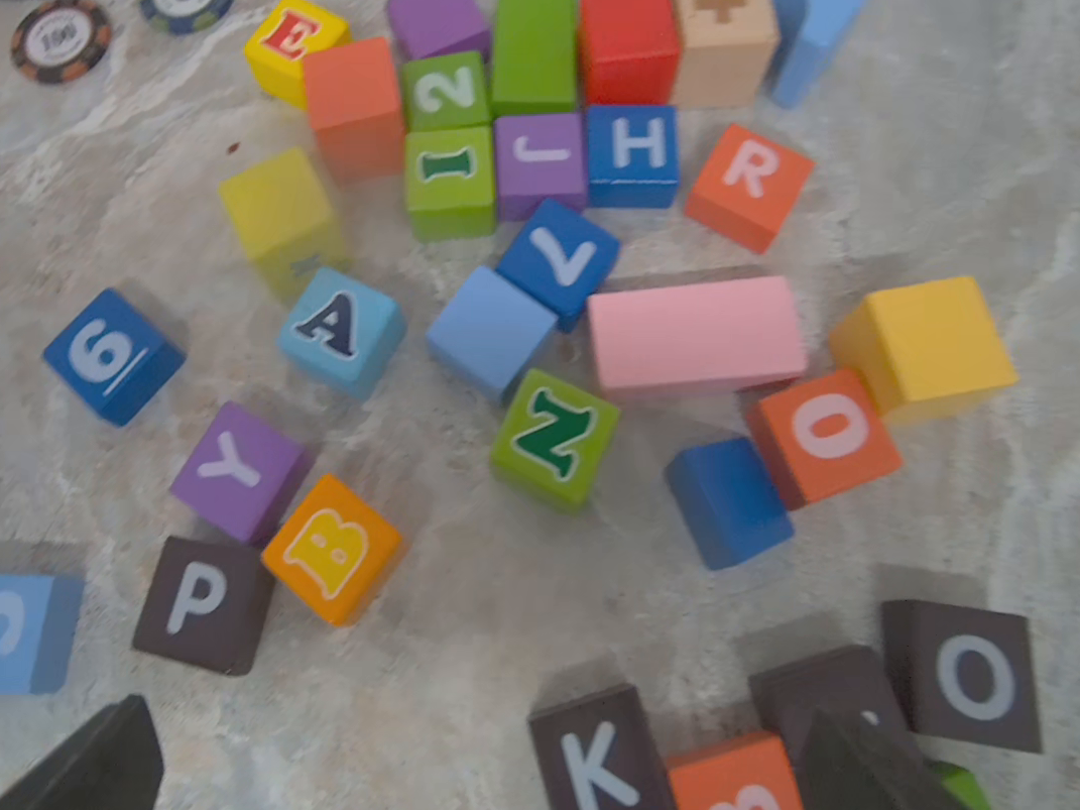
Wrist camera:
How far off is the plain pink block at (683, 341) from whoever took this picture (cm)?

Roughly 20.6 centimeters

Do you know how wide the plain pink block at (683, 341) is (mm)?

Roughly 31 millimeters

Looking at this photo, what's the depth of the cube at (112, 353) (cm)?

Roughly 21.9 centimeters

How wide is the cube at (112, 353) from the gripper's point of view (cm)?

Roughly 3.5 centimeters

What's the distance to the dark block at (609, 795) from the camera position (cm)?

Roughly 16.8 centimeters

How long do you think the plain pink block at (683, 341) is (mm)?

Roughly 62 millimeters

